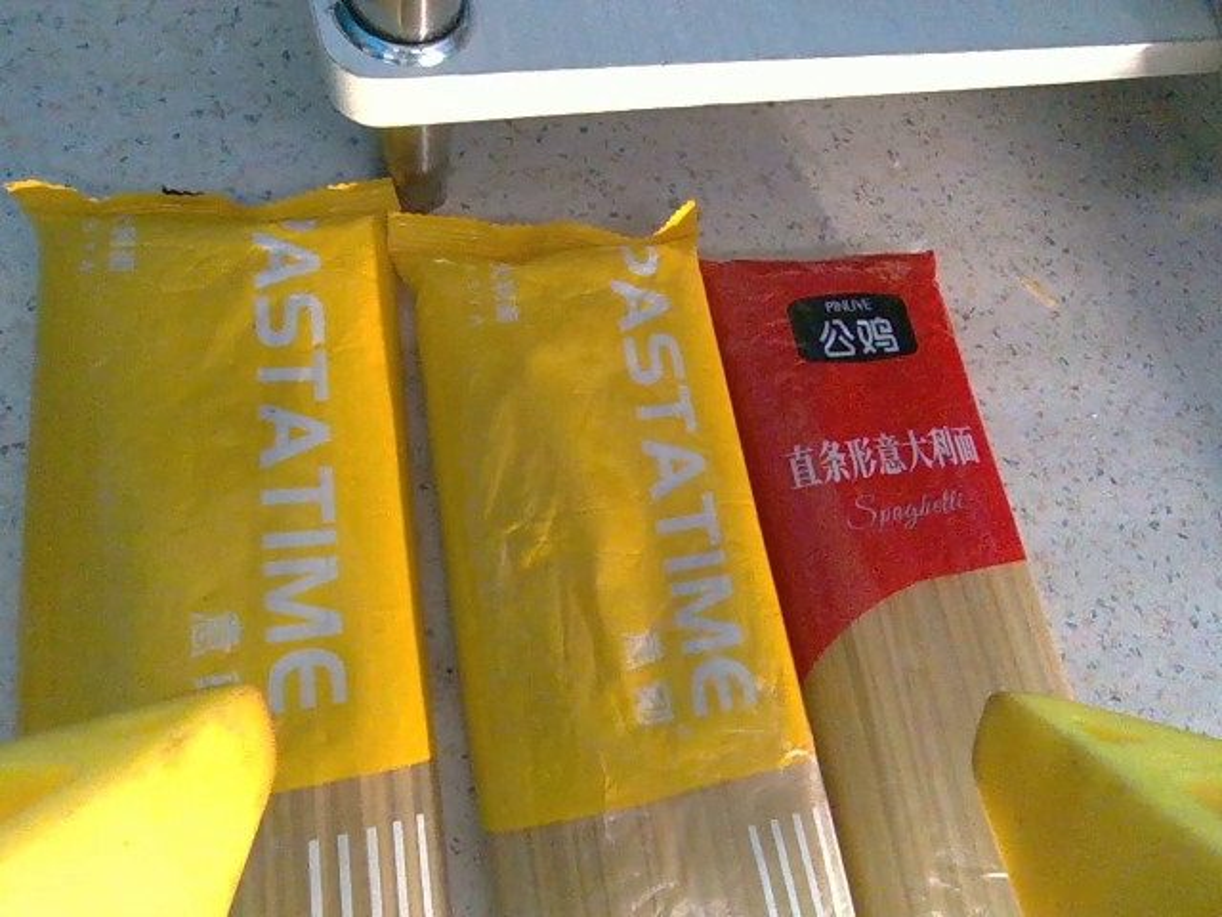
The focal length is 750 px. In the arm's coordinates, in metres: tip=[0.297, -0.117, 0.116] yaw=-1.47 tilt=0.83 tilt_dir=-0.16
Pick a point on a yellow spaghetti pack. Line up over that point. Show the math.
Yellow spaghetti pack: at (218, 533)
Going straight down, the gripper lands at: (523, 720)
Error right in the image ~ -0.070 m
Error up in the image ~ 0.038 m
Image right, in the arm's axes = (cos(yaw), sin(yaw)) = (cos(-1.47), sin(-1.47)) = (0.101, -0.995)
Image up, in the arm's axes = (-sin(yaw), cos(yaw)) = (0.995, 0.101)
Move = error right * image right + error up * image up = -0.070 * (0.101, -0.995) + 0.038 * (0.995, 0.101) = (0.031, 0.073) m
New position = tip + move = (0.297, -0.117) + (0.031, 0.073) = (0.328, -0.044) m
Distance to move = sqrt(0.031**2 + 0.073**2) = 0.079 m
Lined up already (within 0.02 m)? 0.079 >= 0.02, so no
